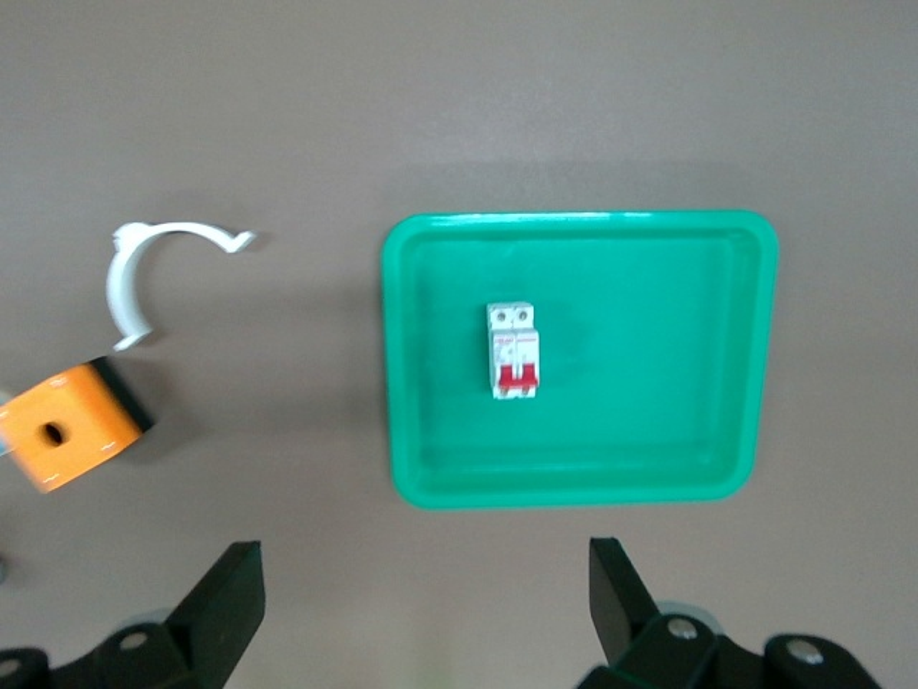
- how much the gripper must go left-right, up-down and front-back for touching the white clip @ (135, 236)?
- left by 10.2 in; up by 4.6 in; forward by 12.3 in
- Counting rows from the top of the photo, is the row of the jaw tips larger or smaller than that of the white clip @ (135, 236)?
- larger
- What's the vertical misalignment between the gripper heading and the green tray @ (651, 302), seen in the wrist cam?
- up by 2.4 in
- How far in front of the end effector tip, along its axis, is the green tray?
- roughly 13.3 in
